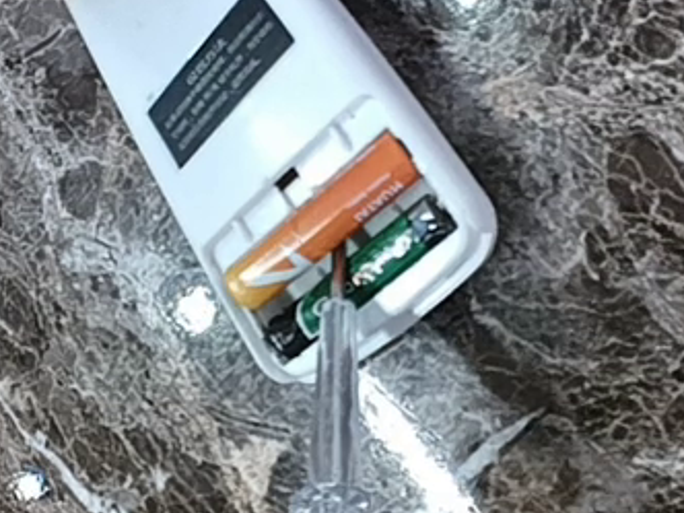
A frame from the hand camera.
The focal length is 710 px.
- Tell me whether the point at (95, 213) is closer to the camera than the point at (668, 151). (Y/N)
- N
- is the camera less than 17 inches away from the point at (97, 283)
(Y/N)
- Y
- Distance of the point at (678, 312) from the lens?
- 4.5 inches
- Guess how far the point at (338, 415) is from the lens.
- 4.1 inches
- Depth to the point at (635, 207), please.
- 4.6 inches
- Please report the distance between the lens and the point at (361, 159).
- 4.7 inches
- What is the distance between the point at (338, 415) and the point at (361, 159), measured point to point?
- 1.7 inches
